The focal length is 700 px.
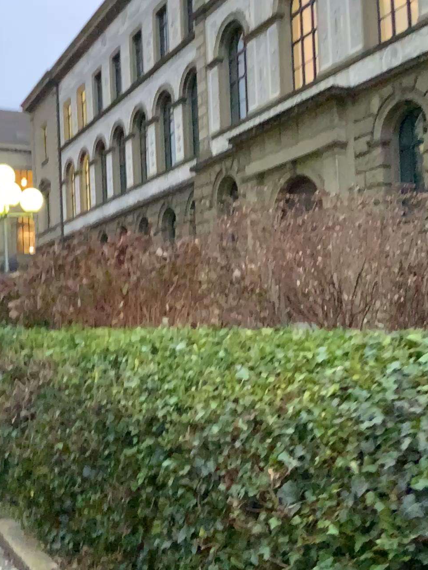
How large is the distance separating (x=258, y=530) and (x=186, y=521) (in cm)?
64

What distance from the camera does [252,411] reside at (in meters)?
2.76

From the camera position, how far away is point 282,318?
136 inches

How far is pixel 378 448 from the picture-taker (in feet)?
7.04

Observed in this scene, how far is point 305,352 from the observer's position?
2980mm

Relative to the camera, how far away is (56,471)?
449 cm

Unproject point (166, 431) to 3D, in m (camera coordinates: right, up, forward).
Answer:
(-0.22, -0.69, 3.27)

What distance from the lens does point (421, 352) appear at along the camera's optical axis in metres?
2.47

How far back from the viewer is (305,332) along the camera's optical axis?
10.6ft

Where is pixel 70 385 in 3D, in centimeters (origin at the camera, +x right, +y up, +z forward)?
(-91, -64, 442)

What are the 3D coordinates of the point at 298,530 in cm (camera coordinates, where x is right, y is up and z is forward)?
(27, -80, 228)

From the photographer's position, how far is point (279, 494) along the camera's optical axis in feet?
7.95

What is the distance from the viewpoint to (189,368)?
3.45 metres
